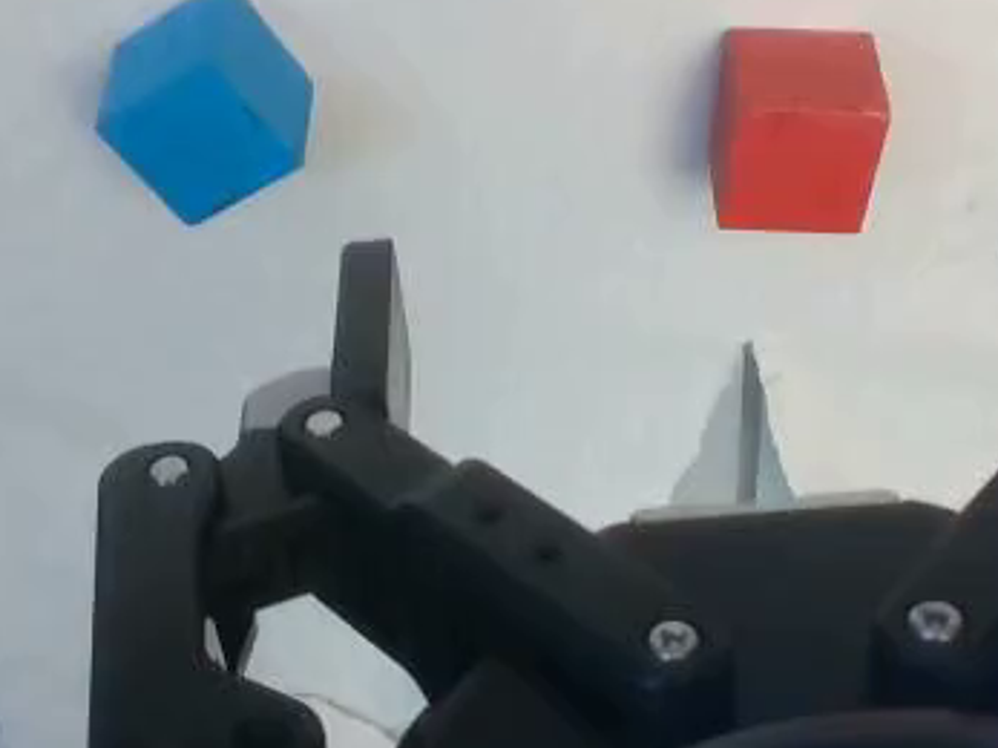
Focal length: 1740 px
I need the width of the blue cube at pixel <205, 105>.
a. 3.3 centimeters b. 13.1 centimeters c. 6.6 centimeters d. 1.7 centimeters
c
